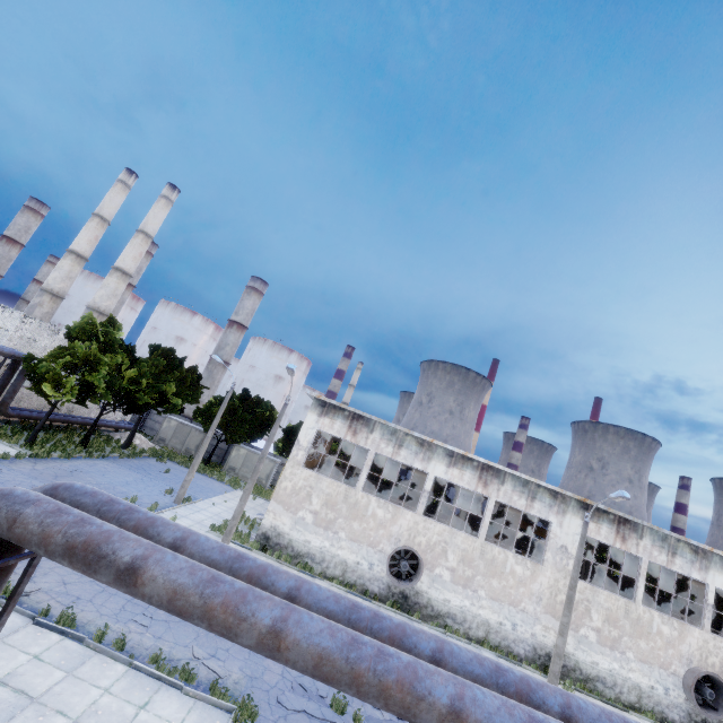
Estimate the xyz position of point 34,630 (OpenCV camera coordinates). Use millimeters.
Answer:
(-8799, 7249, 9727)

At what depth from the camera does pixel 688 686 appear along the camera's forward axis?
801 inches

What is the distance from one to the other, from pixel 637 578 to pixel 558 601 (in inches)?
207

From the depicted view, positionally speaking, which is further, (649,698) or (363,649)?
(649,698)

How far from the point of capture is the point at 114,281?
158ft

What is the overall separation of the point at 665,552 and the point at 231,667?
25.6 meters

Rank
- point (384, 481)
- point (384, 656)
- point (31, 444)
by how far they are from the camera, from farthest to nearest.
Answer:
point (384, 481) → point (31, 444) → point (384, 656)

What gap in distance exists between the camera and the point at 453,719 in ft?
13.2

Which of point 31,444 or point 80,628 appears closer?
point 80,628

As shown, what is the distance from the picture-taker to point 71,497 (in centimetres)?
552

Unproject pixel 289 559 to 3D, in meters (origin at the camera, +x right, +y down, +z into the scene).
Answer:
(-4.33, 11.98, 21.84)

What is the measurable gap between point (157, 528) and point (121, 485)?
23050mm

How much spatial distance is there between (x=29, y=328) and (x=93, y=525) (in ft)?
105

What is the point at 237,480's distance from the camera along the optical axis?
37562mm

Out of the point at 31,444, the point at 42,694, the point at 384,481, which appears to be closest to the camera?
the point at 42,694

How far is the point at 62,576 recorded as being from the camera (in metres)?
12.4

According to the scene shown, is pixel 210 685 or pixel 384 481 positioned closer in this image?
pixel 210 685

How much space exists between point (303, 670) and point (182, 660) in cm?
969

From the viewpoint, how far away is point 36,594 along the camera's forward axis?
11070mm

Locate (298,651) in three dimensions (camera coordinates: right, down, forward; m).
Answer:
(-0.72, 3.34, 4.17)

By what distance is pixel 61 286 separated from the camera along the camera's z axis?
48312mm

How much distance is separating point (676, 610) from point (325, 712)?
4290cm

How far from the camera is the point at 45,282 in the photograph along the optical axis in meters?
47.7
